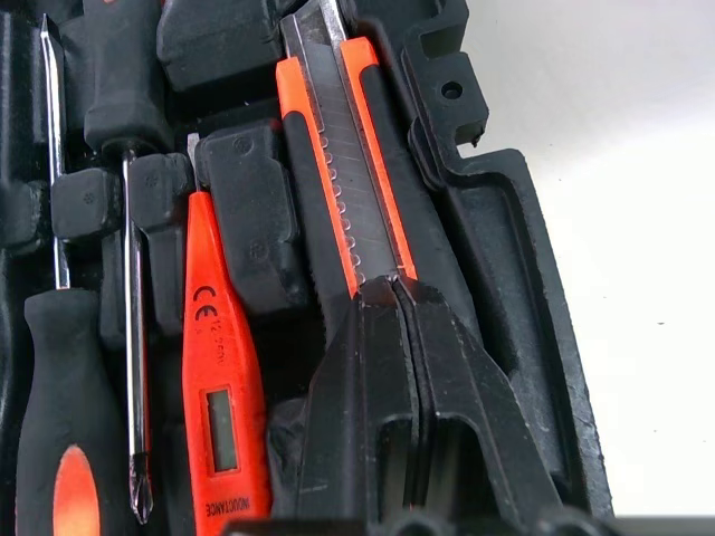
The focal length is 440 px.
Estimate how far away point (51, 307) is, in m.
0.11
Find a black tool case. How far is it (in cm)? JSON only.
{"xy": [522, 290], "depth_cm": 9.4}
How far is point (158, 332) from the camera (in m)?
0.11
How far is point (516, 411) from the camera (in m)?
0.06
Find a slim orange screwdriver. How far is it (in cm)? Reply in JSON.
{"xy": [225, 407], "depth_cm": 9.8}
